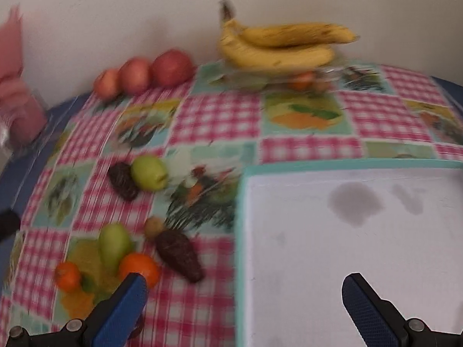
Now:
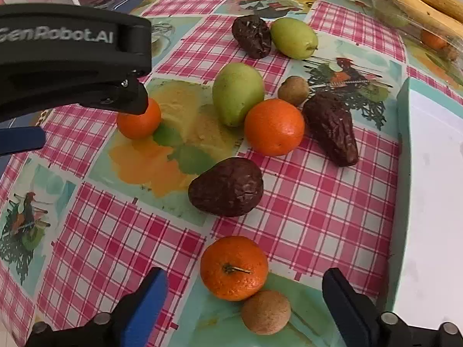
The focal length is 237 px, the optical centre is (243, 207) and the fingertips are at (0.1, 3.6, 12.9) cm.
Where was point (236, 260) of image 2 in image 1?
out of view
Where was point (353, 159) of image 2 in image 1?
[200, 276]
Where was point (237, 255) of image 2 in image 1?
out of view
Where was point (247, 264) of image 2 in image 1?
out of view
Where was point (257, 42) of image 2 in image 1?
[125, 190]
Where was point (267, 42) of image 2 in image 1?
[132, 186]
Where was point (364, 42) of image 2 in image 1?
[217, 136]
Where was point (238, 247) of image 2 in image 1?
out of view
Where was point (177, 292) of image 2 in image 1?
out of view
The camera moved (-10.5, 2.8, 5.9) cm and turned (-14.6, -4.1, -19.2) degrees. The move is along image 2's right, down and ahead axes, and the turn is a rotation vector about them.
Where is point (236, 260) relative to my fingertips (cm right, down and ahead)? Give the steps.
Same point in image 1: out of view, so can't triangulate
Depth by eye ≈ 11.3 cm
Right of the camera = (x − centre x) × depth / focal length = (236 − 243) × 11.3 / 237 = -0.3 cm
Down from the camera = (y − centre y) × depth / focal length = (260 − 207) × 11.3 / 237 = 2.5 cm
Offset = (right, down, depth) − fingertips = (-0.3, 2.5, 11.3) − (0.1, 3.6, 12.9) = (-0.4, -1.1, -1.6) cm
If I closed now, would that point be between the fingertips? maybe
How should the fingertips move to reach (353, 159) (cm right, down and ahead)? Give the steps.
Same point in image 1: (200, 276)
Lens distortion: too large to triangulate
Depth by eye ≈ 14.2 cm
Right of the camera ≈ 7.3 cm
Down from the camera ≈ -3.2 cm
Offset = (right, down, depth) − fingertips = (7.3, -3.2, 14.2) − (0.1, 3.6, 12.9) = (7.2, -6.8, 1.3) cm
If I closed now, would that point be between the fingertips? no
